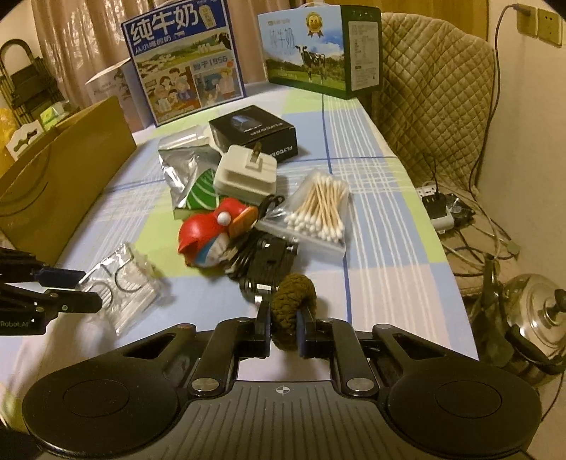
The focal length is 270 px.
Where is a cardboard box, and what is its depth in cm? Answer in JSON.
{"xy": [327, 48], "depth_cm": 40.5}
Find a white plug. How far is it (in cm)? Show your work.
Position in the image: (246, 173)
Endpoints: (218, 166), (276, 184)
Size in pixels = √((276 - 218)² + (184 - 166)²) = 61 px
Real size ≈ 6.2 cm
Depth = focal length · real size / size in pixels = 270 · 6.2 / 61 = 27.4 cm
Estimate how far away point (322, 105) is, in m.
0.454
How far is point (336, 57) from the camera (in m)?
0.406
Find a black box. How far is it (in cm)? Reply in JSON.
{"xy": [244, 126], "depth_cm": 32.4}
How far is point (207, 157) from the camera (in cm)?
29.5
